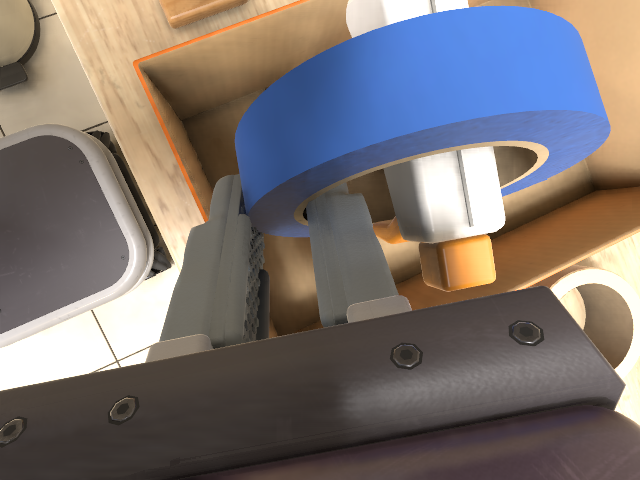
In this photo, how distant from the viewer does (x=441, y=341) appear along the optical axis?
0.204 ft

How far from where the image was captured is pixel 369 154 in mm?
93

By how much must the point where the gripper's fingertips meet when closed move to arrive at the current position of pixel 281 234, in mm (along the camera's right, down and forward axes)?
(-2, 13, 11)

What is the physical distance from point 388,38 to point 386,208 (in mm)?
94

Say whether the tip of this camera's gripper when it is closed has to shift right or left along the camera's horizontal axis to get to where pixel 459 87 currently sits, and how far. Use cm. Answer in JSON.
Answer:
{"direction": "right", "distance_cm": 4.2}

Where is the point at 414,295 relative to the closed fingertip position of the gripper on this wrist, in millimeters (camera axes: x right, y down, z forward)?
(81, 55, 145)

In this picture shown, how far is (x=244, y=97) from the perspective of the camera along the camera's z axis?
0.318 meters

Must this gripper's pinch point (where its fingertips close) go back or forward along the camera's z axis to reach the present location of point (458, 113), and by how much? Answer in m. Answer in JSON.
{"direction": "back", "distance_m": 0.068}

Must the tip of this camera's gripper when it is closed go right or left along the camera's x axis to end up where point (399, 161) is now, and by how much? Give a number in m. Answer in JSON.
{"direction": "right", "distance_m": 0.033}

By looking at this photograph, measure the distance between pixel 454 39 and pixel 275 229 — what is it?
0.087 m

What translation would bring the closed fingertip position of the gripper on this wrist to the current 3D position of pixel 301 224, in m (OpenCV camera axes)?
(0.006, 0.009, -0.001)

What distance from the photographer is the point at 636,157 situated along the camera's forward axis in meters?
0.318

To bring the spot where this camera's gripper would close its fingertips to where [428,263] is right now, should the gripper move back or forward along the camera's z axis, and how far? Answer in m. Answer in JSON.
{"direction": "back", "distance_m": 0.033}

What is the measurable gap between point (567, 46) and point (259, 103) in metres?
0.075

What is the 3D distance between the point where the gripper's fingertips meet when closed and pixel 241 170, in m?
0.031

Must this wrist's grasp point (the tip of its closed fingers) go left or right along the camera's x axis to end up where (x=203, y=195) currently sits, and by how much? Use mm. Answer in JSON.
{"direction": "left", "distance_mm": 52}

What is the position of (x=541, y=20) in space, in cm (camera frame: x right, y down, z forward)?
(5.0, -5.0, 9.4)

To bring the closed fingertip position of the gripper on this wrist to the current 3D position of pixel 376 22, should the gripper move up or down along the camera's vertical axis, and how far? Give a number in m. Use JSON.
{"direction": "up", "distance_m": 0.046}

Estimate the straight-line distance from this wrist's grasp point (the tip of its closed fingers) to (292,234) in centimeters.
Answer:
2.0

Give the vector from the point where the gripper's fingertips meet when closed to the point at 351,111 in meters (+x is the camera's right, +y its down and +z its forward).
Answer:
(0.020, -0.013, -0.062)
